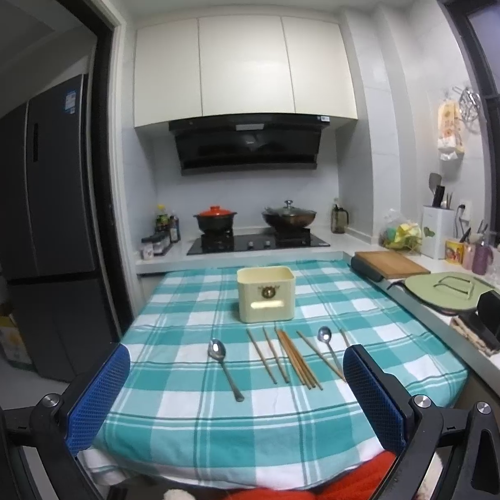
The range from the camera to the wooden board is 84.8 cm.
In reality, the cream utensil box at (265, 287) is 15.4 cm wide.
Judging by eye, the cream utensil box at (265, 287) is 67.8 cm from the camera.
Measured in 3D, the distance from the cream utensil box at (265, 287) to the wooden board at (392, 265) is 55.3 cm.
